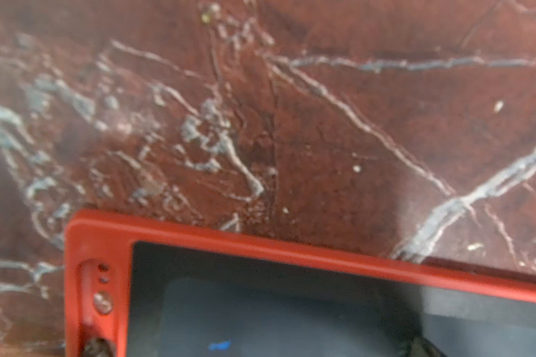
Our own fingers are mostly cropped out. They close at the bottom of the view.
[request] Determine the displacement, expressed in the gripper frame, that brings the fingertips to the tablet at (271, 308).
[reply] 0.4 cm to the right, 1.9 cm up and 0.2 cm back in the gripper frame.
